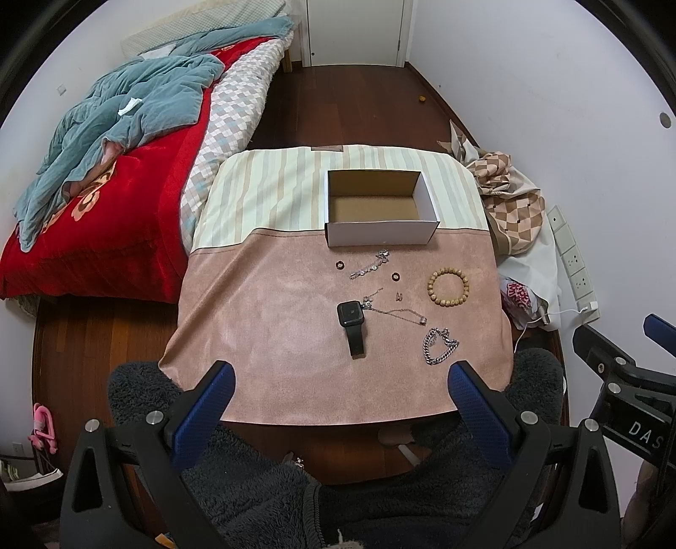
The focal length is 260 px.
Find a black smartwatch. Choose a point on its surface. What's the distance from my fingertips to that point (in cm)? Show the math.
Where the fingertips would meet: pixel (339, 354), depth ≈ 13.1 cm
Black smartwatch: pixel (350, 315), depth ≈ 34.6 cm
Ahead = object depth - fingertip depth = 34.6 - 13.1 = 21.5 cm
Right of the fingertips ≈ 1.5 cm
Down from the fingertips ≈ 0.4 cm
Total distance = √(ahead² + right² + down²) = √(21.5² + 1.5² + 0.4²) = 21.6 cm
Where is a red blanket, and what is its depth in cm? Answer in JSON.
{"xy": [127, 224], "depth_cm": 42.1}
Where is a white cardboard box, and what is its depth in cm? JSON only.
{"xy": [369, 206], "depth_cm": 47.3}
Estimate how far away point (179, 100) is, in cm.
51.2
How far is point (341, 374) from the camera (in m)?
0.360
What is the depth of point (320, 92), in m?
1.457
